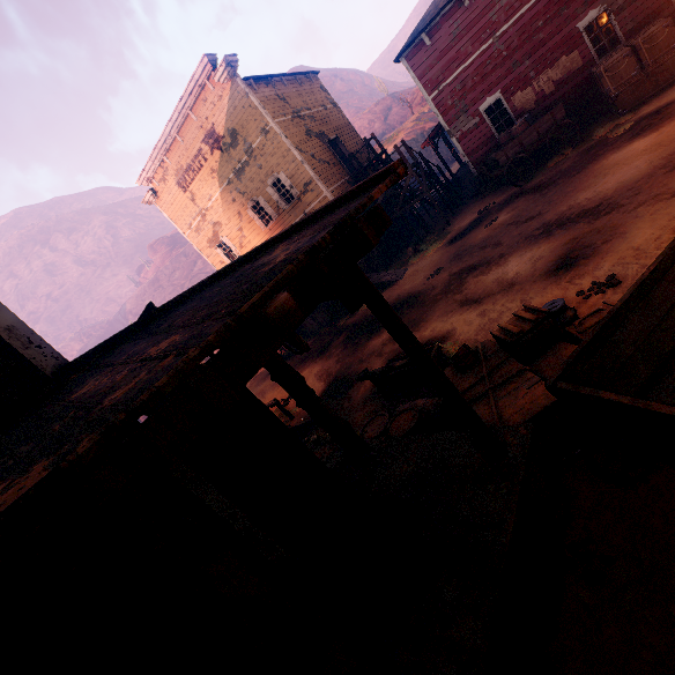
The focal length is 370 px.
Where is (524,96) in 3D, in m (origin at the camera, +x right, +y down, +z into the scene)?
(7.72, -9.96, 15.00)

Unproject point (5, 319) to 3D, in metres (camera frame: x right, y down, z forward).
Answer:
(-2.62, -0.14, 3.01)

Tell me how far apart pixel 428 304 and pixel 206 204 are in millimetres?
16416

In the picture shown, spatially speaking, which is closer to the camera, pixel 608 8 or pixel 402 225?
pixel 608 8

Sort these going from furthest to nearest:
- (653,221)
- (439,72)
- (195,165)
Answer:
(195,165) > (439,72) > (653,221)

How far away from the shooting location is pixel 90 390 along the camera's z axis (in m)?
1.98

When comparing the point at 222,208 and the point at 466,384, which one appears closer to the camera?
the point at 466,384

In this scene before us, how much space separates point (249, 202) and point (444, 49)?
11754 mm

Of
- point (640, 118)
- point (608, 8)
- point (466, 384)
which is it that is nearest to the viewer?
point (466, 384)

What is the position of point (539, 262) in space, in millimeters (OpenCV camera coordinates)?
(4728, -1748, 8501)

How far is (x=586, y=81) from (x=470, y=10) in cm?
526

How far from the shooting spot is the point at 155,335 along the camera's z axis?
7.62 feet

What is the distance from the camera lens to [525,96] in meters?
15.0

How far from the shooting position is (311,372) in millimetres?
14279

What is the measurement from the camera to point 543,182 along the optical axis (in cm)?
1300

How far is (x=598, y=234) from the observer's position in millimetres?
7710

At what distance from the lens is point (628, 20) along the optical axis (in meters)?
12.7

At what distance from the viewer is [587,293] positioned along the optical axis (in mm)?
6404

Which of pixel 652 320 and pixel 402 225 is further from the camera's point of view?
pixel 402 225

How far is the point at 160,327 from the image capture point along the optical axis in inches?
97.9

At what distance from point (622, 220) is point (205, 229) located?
70.4 ft

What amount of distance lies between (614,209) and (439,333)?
4.67m

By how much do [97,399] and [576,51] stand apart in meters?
19.2
